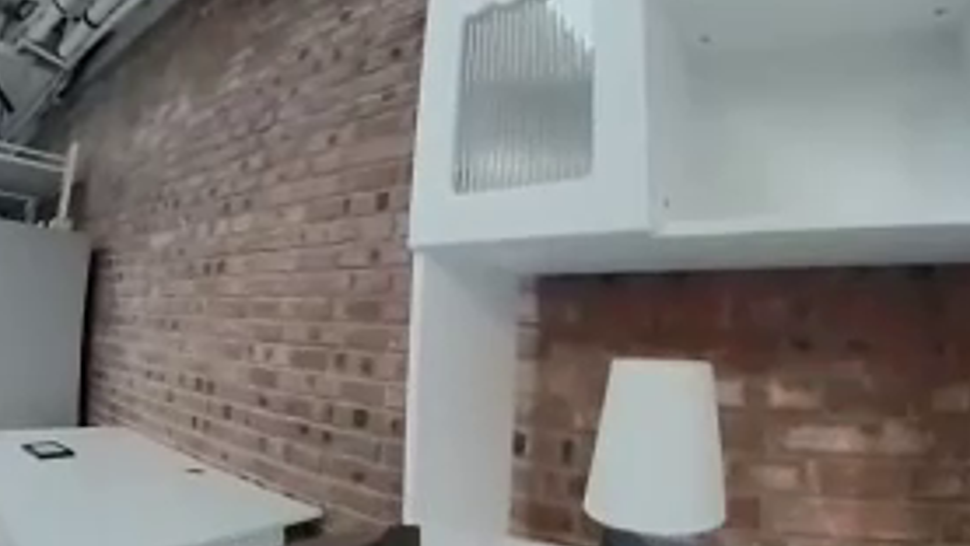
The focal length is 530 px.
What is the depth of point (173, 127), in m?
1.78
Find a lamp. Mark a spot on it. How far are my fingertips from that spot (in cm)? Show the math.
Where the fingertips would meet: pixel (477, 517), depth ≈ 10.7 cm
Lamp: pixel (660, 474), depth ≈ 50.5 cm
Ahead = object depth - fingertip depth = 50.5 - 10.7 = 39.8 cm
Right of the fingertips ≈ 15.8 cm
Down from the fingertips ≈ 15.5 cm
Distance = √(ahead² + right² + down²) = √(39.8² + 15.8² + 15.5²) = 45.5 cm
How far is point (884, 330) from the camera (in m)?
0.64
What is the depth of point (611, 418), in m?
0.56
